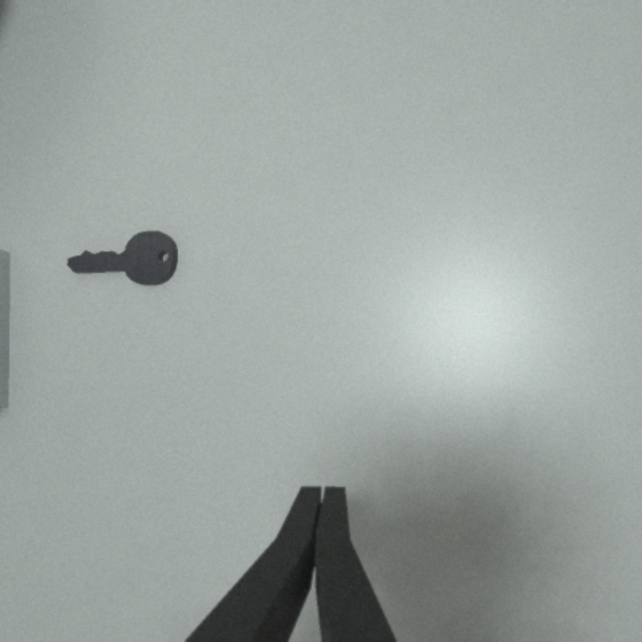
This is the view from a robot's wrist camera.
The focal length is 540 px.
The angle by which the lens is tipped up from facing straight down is 16°.
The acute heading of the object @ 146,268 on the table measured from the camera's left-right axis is 1°.
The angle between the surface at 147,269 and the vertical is 90°.
